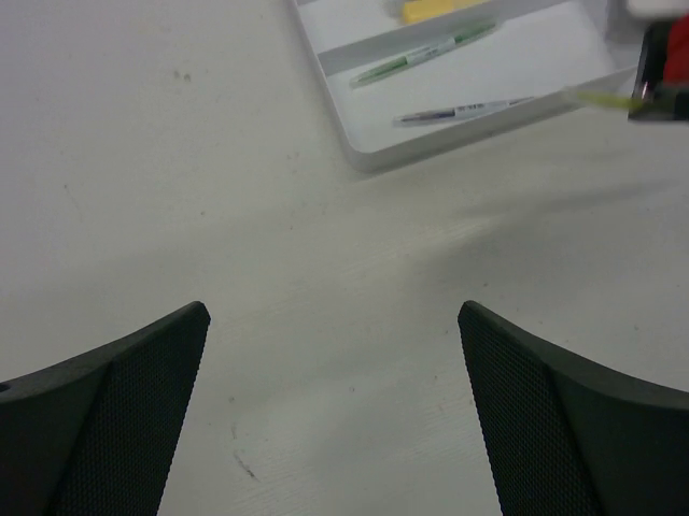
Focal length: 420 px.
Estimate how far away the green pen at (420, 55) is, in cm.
39.3
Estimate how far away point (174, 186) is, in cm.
35.8
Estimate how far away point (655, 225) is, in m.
0.347
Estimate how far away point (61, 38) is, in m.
0.390
